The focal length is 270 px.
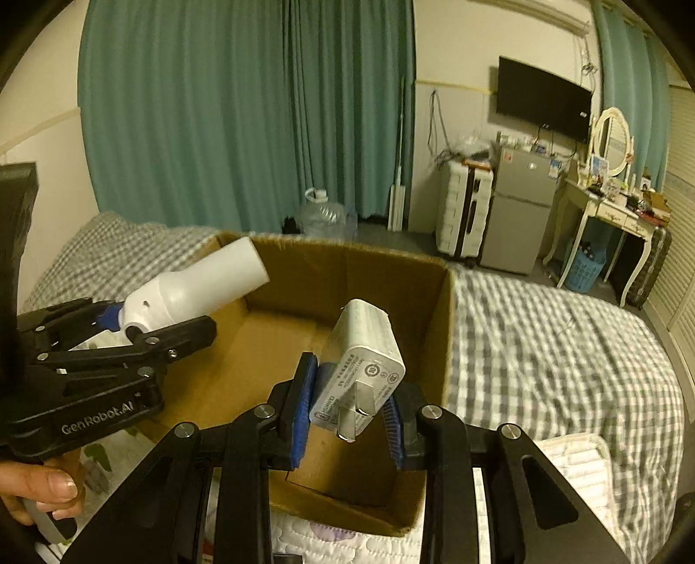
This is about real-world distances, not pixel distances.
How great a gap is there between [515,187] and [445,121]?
0.657m

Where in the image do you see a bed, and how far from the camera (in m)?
(565, 329), 0.264 m

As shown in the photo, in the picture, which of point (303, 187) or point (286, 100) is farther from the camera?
point (303, 187)

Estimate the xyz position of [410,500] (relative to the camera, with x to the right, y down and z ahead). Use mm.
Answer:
(33, 108, 103)

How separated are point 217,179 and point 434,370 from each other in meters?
1.432

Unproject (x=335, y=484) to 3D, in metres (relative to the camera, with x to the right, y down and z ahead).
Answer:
(-0.008, 0.145, 0.161)

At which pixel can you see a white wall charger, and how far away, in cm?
(361, 368), 8.2 cm

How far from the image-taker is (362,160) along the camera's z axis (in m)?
1.801

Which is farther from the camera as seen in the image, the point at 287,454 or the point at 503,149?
the point at 503,149

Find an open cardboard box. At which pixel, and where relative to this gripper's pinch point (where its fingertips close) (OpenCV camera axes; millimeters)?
(448, 313), offset (64, -22, 35)

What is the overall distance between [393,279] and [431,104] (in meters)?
1.784

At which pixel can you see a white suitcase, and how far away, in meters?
(460, 208), 1.356 meters

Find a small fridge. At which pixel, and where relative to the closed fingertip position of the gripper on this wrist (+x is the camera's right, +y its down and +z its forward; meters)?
(517, 212), offset (0.977, -0.486, 1.136)

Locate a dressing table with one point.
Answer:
[608,212]

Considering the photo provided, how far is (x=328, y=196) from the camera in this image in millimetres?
2086

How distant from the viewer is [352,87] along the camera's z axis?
150.5 cm

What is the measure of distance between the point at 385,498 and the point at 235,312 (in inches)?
9.19

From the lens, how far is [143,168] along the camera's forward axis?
782 millimetres

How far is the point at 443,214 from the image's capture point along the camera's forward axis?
144.6 cm

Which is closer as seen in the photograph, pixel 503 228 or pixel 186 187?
pixel 186 187

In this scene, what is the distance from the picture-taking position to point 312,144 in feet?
6.019

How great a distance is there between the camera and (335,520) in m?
0.099

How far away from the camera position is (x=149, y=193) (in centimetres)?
86.0
